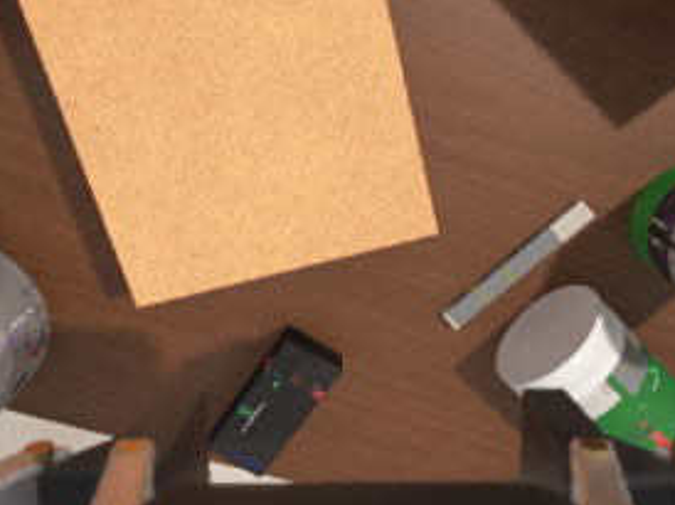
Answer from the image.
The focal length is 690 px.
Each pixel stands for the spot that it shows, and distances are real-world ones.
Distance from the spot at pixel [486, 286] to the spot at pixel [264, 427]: 0.102 m
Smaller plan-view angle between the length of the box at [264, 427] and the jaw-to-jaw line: 55°
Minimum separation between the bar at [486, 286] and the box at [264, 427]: 0.044 m
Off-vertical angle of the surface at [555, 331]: 0°
